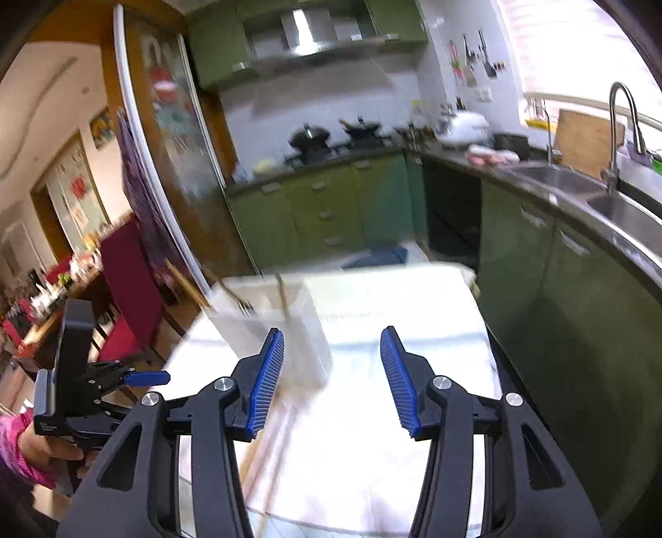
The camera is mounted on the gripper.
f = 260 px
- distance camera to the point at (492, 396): 0.25 m
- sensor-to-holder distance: 0.27 m
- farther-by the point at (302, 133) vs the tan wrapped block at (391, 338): no tan wrapped block in view
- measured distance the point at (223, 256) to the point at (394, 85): 2.00 m
